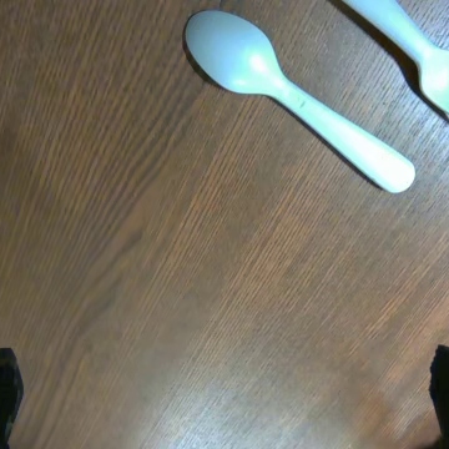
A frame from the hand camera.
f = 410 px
gripper lateral delta to the white fork @ (430, 62):
right 115 mm
the white spoon @ (301, 92) vert. offset from the tool axis, wrist cam:
up 44 mm
the white fork @ (430, 62) vertical misalignment, end effector frame:
up 60 mm
